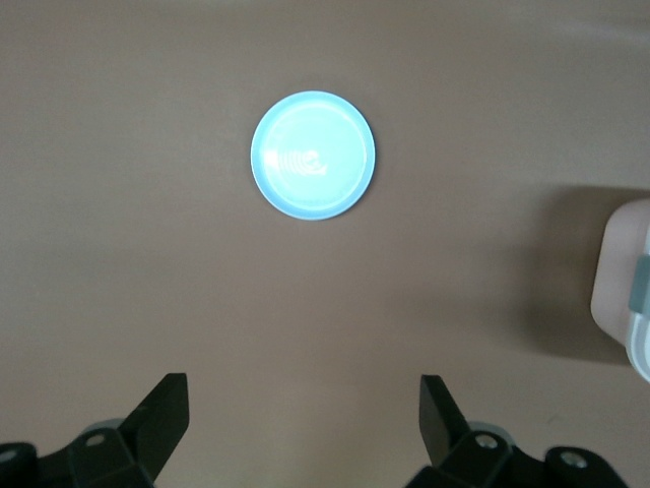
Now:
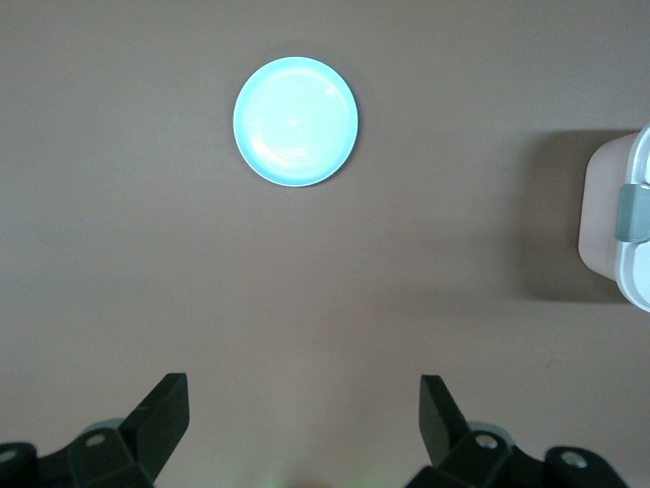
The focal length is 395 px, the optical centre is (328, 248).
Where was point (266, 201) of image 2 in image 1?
[277, 230]
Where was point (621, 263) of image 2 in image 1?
[632, 334]
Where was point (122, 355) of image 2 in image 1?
[124, 367]
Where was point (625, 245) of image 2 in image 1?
[638, 317]
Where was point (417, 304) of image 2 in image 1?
[420, 346]
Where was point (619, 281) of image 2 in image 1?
[629, 351]
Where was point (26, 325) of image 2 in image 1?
[35, 329]
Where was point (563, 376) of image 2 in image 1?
[564, 434]
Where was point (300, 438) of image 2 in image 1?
[291, 468]
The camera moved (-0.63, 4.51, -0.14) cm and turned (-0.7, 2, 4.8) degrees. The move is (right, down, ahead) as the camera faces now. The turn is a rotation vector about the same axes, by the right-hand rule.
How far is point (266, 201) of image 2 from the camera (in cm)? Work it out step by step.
Match in image 1: (277, 230)
Lens distortion: small
With the camera's turn undone = (277, 230) rotated by (0.7, -2, -4.8) degrees = (261, 230)
Shift in y = 230 − 201 = 29 px
Pixels from centre = 230 − 248 = -18 px
Depth = (focal length × move down − pixels from centre × move ahead) ÷ shift = (395 × 4.51 − (-18) × (-0.14)) ÷ 29 = (1781.45 − 2.52) ÷ 29 = 1778.93 ÷ 29 = 61.3 cm
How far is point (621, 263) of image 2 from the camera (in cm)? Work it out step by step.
Match in image 1: (632, 334)
Lens distortion: small
With the camera's turn undone = (632, 334) rotated by (0.7, -2, -4.8) degrees = (616, 302)
Shift in y = 302 − 263 = 39 px
Pixels from centre = 302 − 248 = 54 px
Depth = (focal length × move down − pixels from centre × move ahead) ÷ shift = (395 × 4.51 − 54 × (-0.14)) ÷ 39 = (1781.45 − (-7.56)) ÷ 39 = 1789.01 ÷ 39 = 45.9 cm
